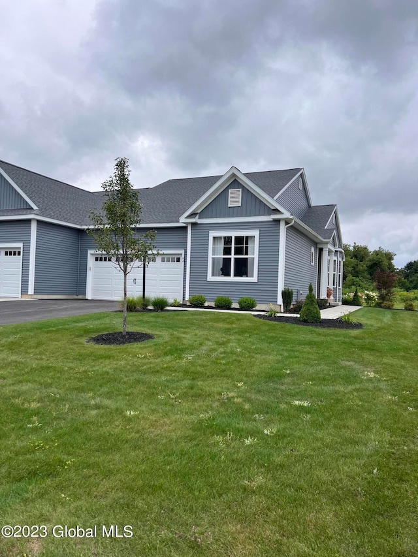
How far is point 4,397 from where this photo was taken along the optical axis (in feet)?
14.8

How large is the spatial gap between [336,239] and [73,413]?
71.5 feet

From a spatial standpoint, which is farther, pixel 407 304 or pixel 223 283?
pixel 407 304

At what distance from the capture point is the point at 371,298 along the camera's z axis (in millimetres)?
24656

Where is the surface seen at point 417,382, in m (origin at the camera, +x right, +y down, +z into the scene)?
(3.11, 1.55, 5.62)

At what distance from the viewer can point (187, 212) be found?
16375mm

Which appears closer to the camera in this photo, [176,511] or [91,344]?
[176,511]

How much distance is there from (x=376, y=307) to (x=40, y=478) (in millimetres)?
23918

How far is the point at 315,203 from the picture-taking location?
38031 mm

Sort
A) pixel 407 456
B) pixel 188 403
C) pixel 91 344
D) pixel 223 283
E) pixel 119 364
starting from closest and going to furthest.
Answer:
pixel 407 456, pixel 188 403, pixel 119 364, pixel 91 344, pixel 223 283

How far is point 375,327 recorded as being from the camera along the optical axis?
1163cm

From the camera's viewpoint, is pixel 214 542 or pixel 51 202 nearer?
pixel 214 542

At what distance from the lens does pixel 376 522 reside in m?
2.31

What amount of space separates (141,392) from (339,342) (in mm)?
5390

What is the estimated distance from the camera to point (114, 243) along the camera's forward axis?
8.48m

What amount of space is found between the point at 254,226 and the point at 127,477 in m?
13.3

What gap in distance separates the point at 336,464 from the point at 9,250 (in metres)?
18.8

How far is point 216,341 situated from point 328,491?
18.0ft

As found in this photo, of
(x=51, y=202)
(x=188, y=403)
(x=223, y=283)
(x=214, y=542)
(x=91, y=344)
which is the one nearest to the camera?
(x=214, y=542)

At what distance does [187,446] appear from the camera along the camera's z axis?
10.9ft

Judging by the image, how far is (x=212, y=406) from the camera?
4.39 m

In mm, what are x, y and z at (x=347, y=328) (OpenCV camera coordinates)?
(3952, 1439, 10812)

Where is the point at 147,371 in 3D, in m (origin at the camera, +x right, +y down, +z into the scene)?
(-0.94, 1.44, 5.81)
